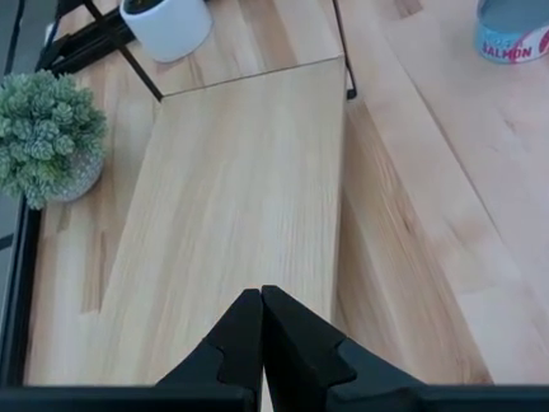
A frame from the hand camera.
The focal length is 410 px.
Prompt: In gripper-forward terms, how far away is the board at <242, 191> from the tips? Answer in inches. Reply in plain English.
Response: The board at <242, 191>: 9.3 inches.

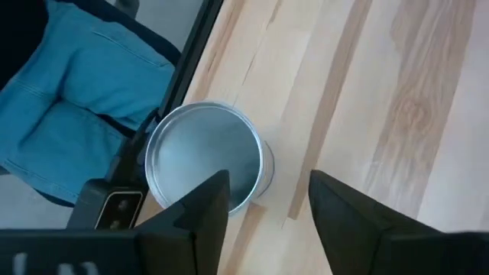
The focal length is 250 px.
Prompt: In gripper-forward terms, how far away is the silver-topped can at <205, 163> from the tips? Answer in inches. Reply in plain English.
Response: The silver-topped can at <205, 163>: 1.2 inches.

